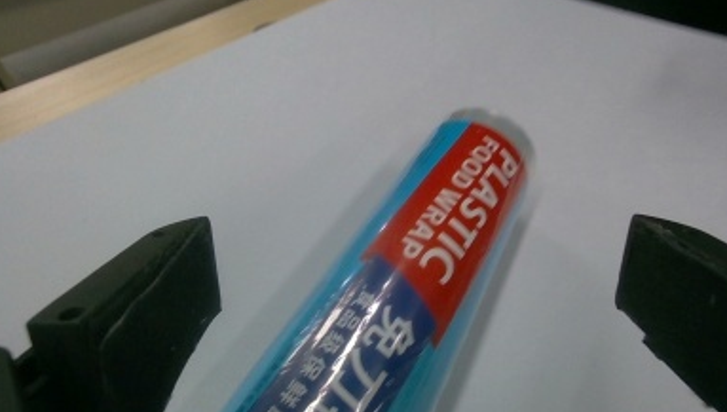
the roll located at (x=420, y=289) z-depth: 13.7 centimeters
Euclidean distance the roll located at (x=420, y=289) to the spot at pixel (x=665, y=374): 12.9 centimeters
the spot at pixel (x=154, y=18) depth (from camera): 151.6 centimeters
depth to the spot at pixel (x=665, y=374): 17.6 centimeters
the spot at pixel (x=359, y=52) camera depth: 35.2 centimeters
